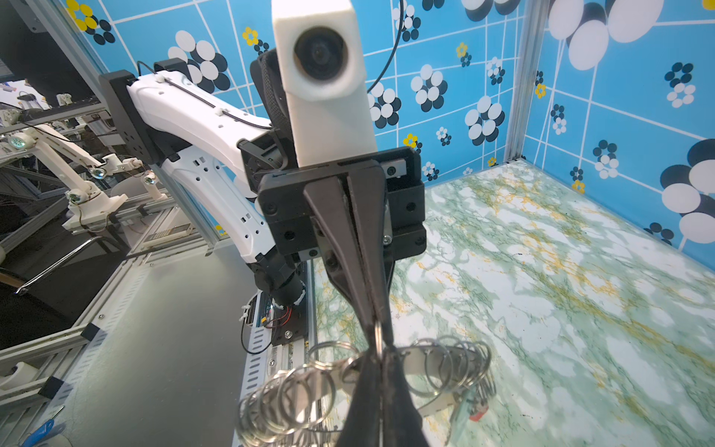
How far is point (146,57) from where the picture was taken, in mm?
535 mm.
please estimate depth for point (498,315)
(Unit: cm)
45.0 cm.
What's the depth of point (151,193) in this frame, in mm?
1001 mm.
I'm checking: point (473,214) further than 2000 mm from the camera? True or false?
False.
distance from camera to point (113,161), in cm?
91.2 cm.
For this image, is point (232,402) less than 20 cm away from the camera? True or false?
False.
